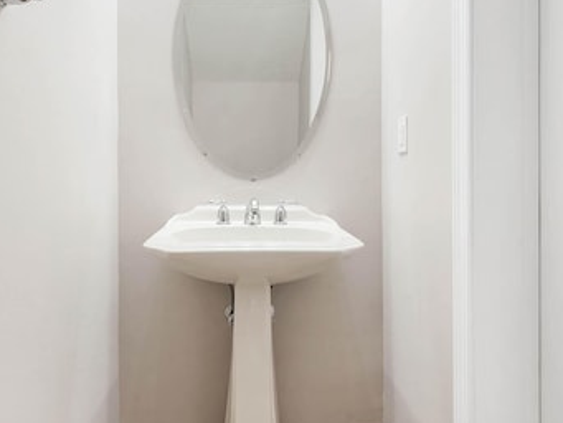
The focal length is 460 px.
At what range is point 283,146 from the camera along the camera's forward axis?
1642mm

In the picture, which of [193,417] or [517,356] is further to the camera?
[193,417]

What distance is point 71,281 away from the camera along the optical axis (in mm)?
1149

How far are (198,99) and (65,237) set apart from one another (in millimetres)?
728

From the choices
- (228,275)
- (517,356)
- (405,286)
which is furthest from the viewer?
(405,286)

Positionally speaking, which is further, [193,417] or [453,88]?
[193,417]

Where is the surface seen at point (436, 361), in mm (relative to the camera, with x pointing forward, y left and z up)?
(1204, -377, -362)

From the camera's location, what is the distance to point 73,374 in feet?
3.80

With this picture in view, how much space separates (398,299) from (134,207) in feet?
3.05

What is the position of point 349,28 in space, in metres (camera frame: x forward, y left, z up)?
(1.63, -0.24, 0.66)

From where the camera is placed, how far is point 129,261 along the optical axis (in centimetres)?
159

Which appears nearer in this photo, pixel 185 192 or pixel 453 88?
pixel 453 88

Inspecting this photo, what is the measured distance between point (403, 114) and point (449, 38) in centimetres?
37

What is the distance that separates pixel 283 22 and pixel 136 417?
1473 mm

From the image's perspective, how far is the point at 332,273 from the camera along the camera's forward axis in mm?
1657

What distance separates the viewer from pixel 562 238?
3.10 feet

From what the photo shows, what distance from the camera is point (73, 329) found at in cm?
116

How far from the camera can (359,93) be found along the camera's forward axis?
1.65 m

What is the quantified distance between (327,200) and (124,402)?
3.24 feet

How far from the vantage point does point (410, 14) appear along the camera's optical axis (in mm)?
1328

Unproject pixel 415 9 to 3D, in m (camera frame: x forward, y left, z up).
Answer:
(1.28, -0.37, 0.57)

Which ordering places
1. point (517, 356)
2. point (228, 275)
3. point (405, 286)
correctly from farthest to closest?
point (405, 286) > point (228, 275) > point (517, 356)

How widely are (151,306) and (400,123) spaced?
3.37 feet
